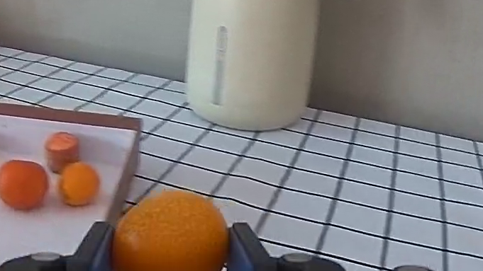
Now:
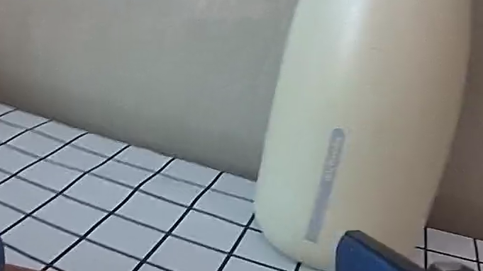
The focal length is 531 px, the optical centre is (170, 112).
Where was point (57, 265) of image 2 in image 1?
hidden
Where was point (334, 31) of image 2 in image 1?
out of view
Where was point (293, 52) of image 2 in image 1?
out of view
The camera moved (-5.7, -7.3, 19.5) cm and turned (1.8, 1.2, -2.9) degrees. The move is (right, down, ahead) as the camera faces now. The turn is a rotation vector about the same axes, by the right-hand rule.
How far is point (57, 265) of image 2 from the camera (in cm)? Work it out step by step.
Same point in image 1: hidden, so can't triangulate
Depth by eye ~ 32.3 cm
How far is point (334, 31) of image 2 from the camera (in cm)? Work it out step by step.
Same point in image 1: out of view, so can't triangulate
Depth by eye ~ 31.2 cm
